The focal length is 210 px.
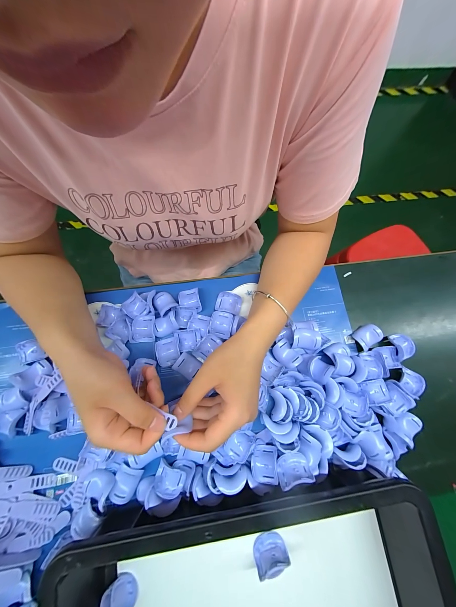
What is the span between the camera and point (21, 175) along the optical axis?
0.20 meters

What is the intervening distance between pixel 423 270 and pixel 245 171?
1.155 ft

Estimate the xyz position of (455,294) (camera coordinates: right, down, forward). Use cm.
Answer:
(37.4, -1.6, 34.5)

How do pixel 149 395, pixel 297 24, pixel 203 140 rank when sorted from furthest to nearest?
pixel 149 395 > pixel 203 140 > pixel 297 24

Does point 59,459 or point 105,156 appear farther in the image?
point 59,459

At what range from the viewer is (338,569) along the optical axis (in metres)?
0.26

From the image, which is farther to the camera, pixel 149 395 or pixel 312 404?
pixel 312 404

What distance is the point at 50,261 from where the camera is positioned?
0.28m

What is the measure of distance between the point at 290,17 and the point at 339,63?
4.3 centimetres

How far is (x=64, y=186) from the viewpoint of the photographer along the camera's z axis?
7.97 inches

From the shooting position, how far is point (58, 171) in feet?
0.62

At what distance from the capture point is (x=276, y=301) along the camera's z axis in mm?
250

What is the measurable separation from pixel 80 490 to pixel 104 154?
14.52 inches

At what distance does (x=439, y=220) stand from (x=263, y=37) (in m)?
1.82

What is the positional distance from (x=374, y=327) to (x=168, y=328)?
29.8cm

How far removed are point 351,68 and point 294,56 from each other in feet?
0.14

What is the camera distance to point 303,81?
0.15m

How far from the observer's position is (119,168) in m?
0.20

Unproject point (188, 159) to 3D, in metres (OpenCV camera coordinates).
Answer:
(-0.036, -0.133, 0.193)

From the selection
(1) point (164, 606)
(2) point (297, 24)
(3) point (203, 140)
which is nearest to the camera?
(2) point (297, 24)

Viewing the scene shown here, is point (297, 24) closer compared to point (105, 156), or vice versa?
point (297, 24)

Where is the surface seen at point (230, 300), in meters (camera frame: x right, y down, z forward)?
(0.003, -0.004, 0.321)

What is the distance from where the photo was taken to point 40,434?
271 millimetres
